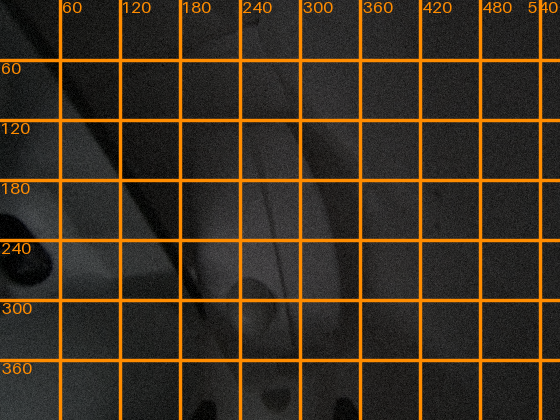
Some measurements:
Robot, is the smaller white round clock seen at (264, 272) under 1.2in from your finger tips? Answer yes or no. No.
